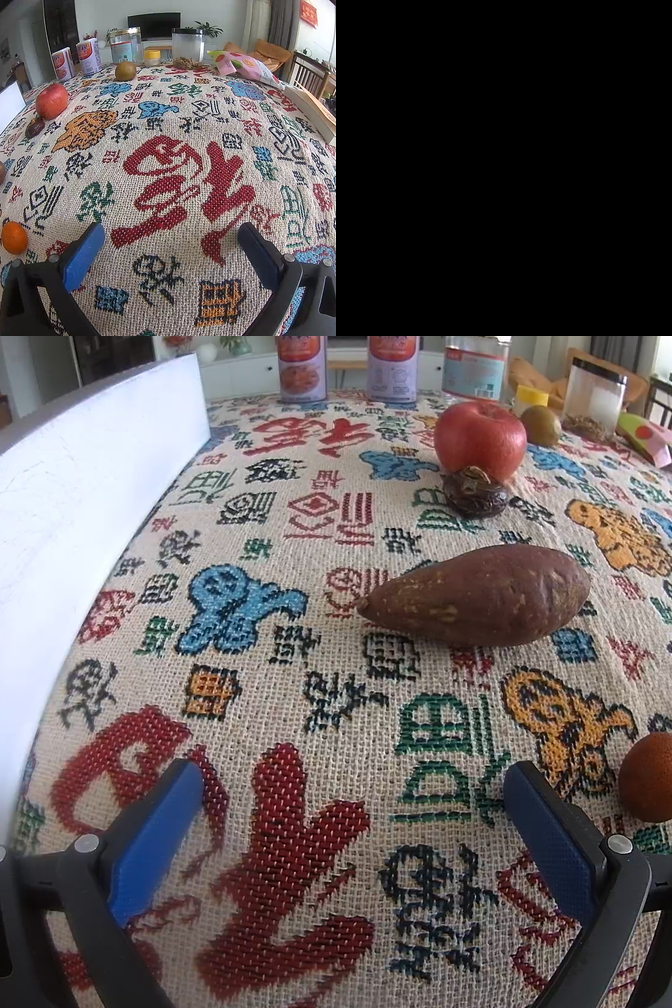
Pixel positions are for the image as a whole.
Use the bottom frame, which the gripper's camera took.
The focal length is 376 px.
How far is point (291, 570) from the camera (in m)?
0.176
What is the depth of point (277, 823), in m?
0.104
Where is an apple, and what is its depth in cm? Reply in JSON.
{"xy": [479, 431], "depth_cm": 19.9}
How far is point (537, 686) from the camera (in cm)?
13.4
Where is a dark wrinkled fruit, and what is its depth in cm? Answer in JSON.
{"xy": [474, 494], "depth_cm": 19.4}
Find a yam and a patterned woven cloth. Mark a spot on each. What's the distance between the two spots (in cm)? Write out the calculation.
Yam: at (476, 603), depth ≈ 12.1 cm
Patterned woven cloth: at (295, 682), depth ≈ 13.7 cm
Offset across the image ≈ 6.8 cm
Depth offset = 13.7 − 12.1 = 1.6 cm
Distance = √(offset across the image² + depth offset²) = √(6.8² + 1.6²) = 7.0 cm
